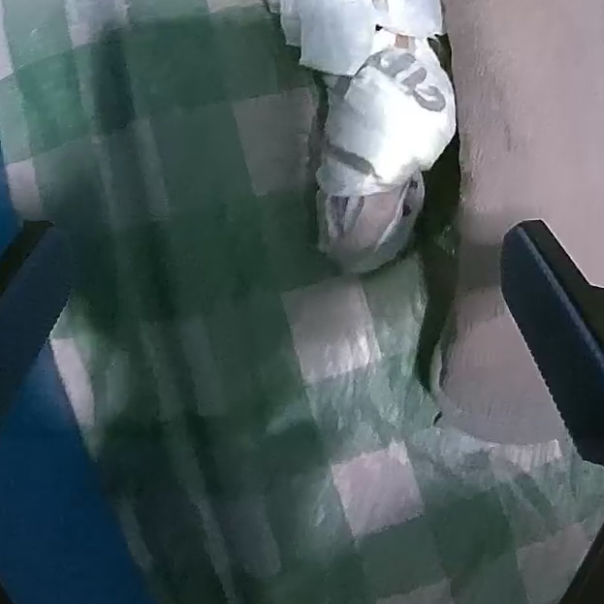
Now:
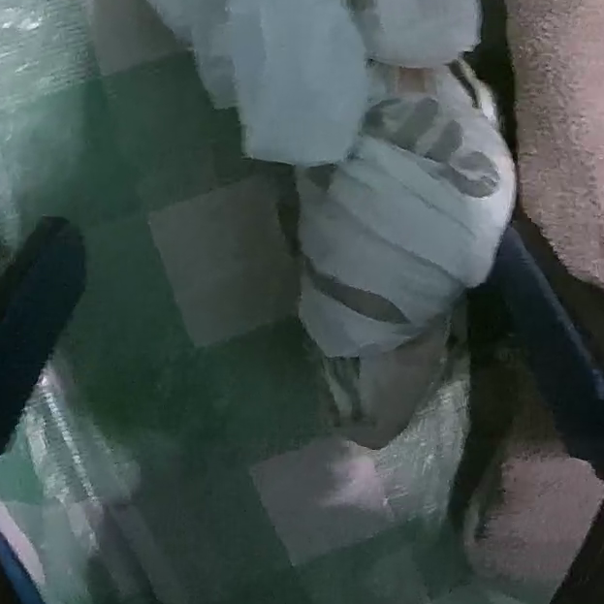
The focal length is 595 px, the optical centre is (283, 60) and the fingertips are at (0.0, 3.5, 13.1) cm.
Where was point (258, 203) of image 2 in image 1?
[304, 105]
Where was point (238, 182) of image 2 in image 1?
[293, 90]
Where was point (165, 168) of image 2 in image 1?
[247, 75]
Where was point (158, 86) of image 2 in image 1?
[247, 22]
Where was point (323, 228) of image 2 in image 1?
[338, 118]
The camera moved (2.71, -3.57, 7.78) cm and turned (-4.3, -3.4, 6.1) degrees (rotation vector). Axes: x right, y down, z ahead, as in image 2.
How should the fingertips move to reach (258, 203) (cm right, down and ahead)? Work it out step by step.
In image 1: (304, 105)
Lens distortion: small
Corrected for the turn = (304, 105) rotated by (4.3, 3.4, -6.1) degrees = (342, 56)
Parallax in y = 56 - 203 = -147 px
Pixels from centre = 56 - 60 = -4 px
Depth = (focal length * move down - pixels from centre * move ahead) / parallax = (595 * (-3.57) - (-4) * 7.78) / (-147) = (-2124.15 - (-31.12)) / (-147) = -2093.03 / (-147) = 14.2 cm
Right of the camera = (x - centre x) * depth / focal length = (258 - 283) * 14.2 / 595 = -0.6 cm
Down from the camera = (y - centre y) * depth / focal length = (203 - 60) * 14.2 / 595 = 3.4 cm
From the fingertips = (right, down, depth) - fingertips = (-0.6, 3.4, 14.2) - (0.0, 3.5, 13.1) = (-0.6, -0.1, 1.1) cm
If I closed now, would that point be between the fingertips? maybe
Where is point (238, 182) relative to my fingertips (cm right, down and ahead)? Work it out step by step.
In image 1: (293, 90)
Lens distortion: small
Corrected for the turn = (293, 90) rotated by (4.3, 3.4, -6.1) degrees = (329, 42)
Parallax in y = 42 - 182 = -140 px
Pixels from centre = 42 - 60 = -18 px
Depth = (focal length * move down - pixels from centre * move ahead) / parallax = (595 * (-3.57) - (-18) * 7.78) / (-140) = (-2124.15 - (-140.04)) / (-140) = -1984.11 / (-140) = 14.2 cm
Right of the camera = (x - centre x) * depth / focal length = (238 - 283) * 14.2 / 595 = -1.1 cm
Down from the camera = (y - centre y) * depth / focal length = (182 - 60) * 14.2 / 595 = 2.9 cm
From the fingertips = (right, down, depth) - fingertips = (-1.1, 2.9, 14.2) - (0.0, 3.5, 13.1) = (-1.1, -0.6, 1.1) cm
If I closed now, would that point be between the fingertips? maybe
